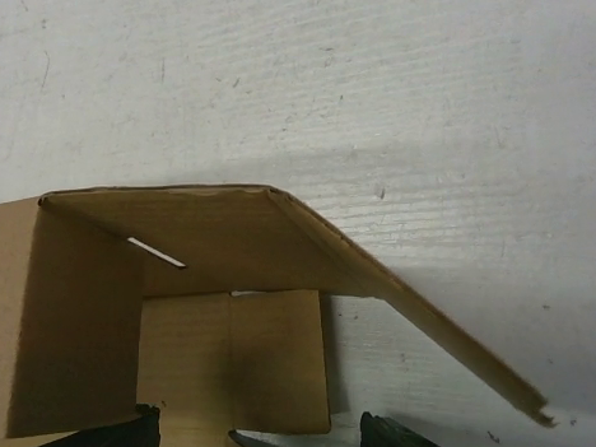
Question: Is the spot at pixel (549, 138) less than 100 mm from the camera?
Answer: no

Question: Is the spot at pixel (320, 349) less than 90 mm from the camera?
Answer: no

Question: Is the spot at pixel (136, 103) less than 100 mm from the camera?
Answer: no

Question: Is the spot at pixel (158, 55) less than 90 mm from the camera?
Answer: no

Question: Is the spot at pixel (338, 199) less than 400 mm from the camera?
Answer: yes

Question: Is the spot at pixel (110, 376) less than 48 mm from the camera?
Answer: no

